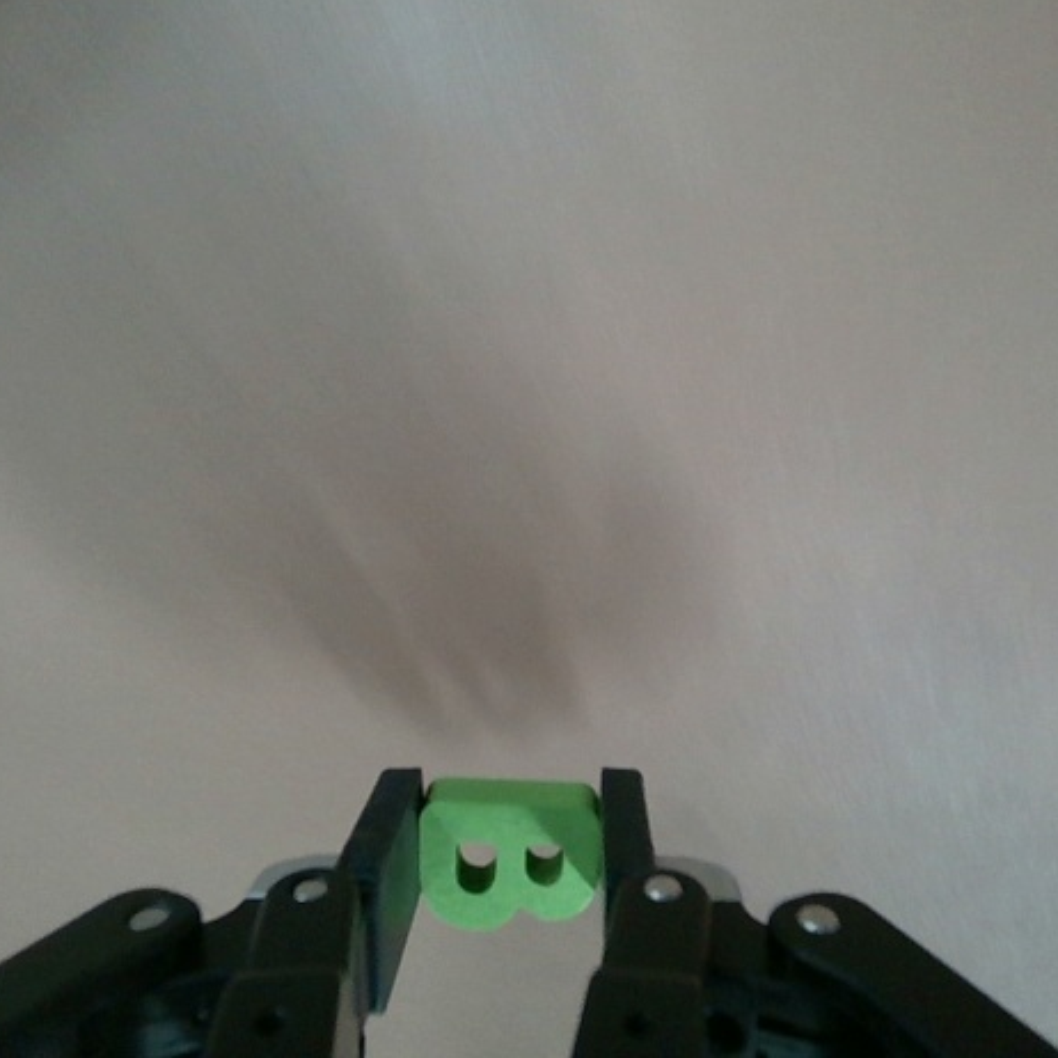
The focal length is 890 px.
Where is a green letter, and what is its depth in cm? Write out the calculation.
Position in the image: (504, 855)
Edge pixels: (511, 782), (511, 919)
Span in pixels = 919 - 782 = 137 px
Actual span ≈ 2.3 cm
Distance from the camera = focal length × actual span / span in pixels = 890 × 2.3 / 137 = 14.9 cm
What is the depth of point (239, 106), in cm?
17.9
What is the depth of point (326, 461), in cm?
18.9
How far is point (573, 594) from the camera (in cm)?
19.0
